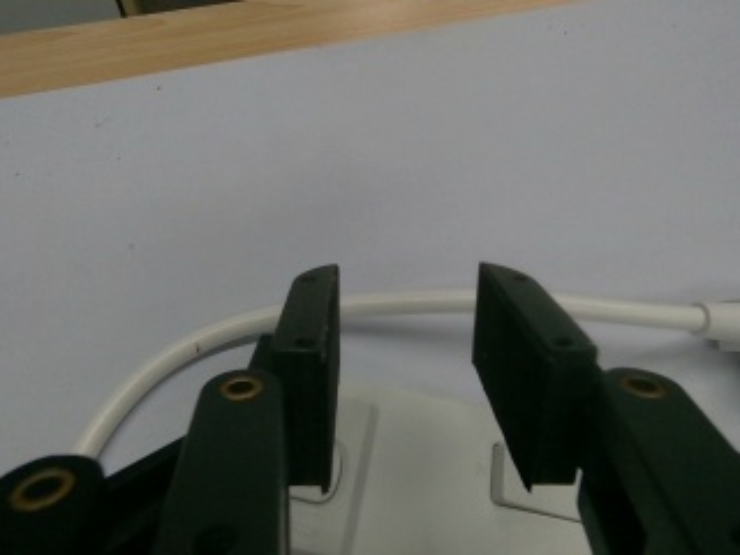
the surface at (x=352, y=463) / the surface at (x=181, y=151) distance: 0.154 m
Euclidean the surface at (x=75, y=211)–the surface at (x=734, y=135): 0.286 m
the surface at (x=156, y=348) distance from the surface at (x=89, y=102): 0.135 m
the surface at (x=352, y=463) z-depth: 0.115 m
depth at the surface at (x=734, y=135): 0.234 m
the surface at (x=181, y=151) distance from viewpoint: 0.208 m
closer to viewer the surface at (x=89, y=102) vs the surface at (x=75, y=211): the surface at (x=75, y=211)
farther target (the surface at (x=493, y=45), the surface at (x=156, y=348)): the surface at (x=493, y=45)
